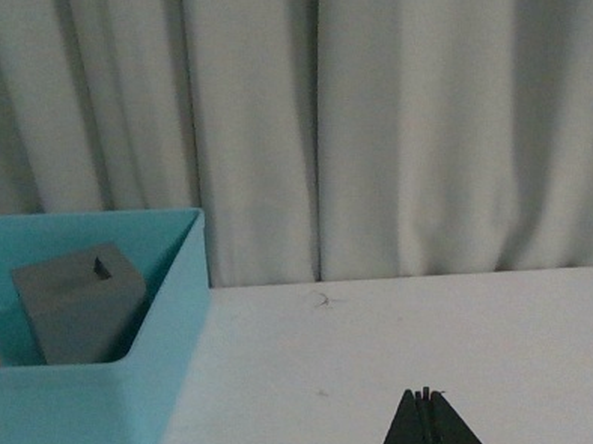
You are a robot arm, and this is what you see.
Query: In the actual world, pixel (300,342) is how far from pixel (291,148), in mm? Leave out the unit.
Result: 185
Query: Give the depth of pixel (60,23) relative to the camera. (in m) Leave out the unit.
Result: 0.547
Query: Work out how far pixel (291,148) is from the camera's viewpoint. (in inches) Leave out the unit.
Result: 23.1
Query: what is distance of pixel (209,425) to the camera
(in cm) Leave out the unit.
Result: 46.9
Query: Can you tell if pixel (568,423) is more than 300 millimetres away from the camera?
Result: yes
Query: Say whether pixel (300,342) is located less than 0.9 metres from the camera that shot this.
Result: yes
